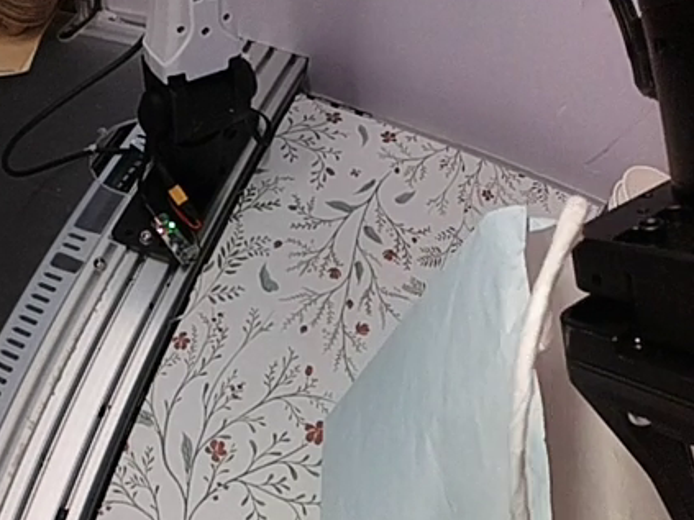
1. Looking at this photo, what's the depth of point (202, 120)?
0.409 metres
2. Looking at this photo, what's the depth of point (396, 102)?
0.663 metres
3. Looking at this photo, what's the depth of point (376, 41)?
0.606 metres
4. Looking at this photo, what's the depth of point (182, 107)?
0.390 metres
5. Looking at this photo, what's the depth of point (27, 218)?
0.460 metres
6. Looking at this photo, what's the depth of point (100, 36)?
0.609 metres
